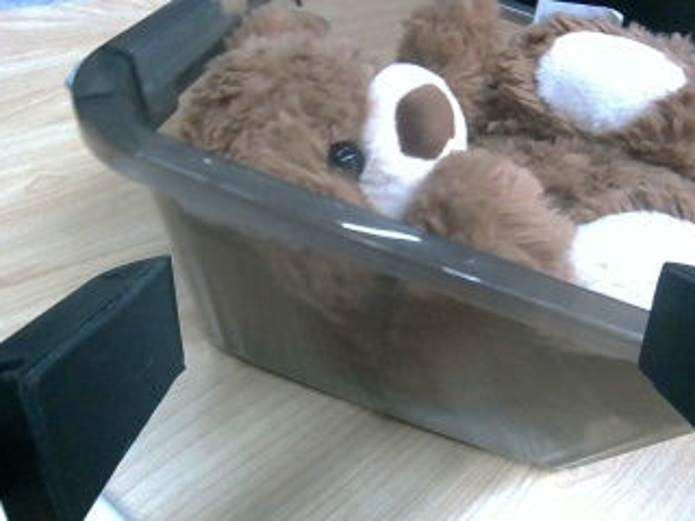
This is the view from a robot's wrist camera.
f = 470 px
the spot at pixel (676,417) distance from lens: 14.4 cm
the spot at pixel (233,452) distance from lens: 19.5 cm
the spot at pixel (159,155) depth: 12.0 cm
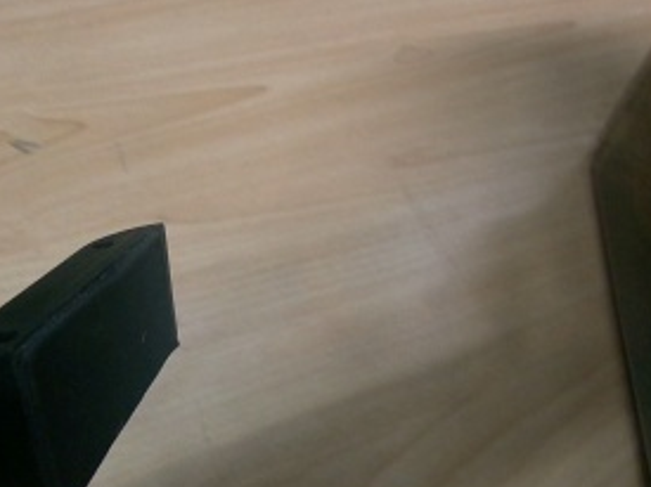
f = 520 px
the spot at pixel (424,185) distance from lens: 20.1 cm
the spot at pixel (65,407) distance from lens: 6.9 cm
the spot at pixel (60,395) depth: 6.8 cm
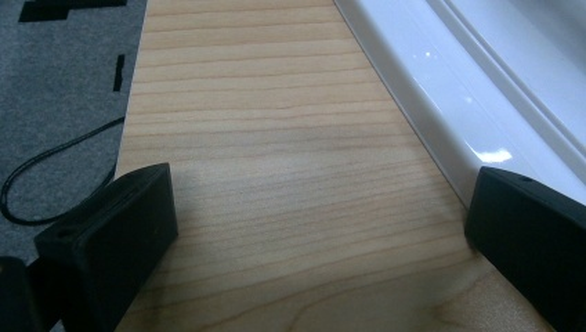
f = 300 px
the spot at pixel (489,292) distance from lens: 9.1 cm
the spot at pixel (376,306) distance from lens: 9.0 cm
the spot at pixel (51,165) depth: 74.5 cm
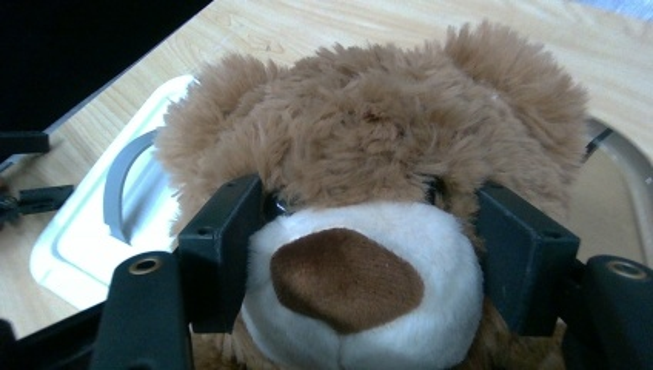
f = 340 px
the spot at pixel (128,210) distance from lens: 31.3 cm
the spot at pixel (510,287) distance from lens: 7.7 cm
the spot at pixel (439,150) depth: 9.4 cm
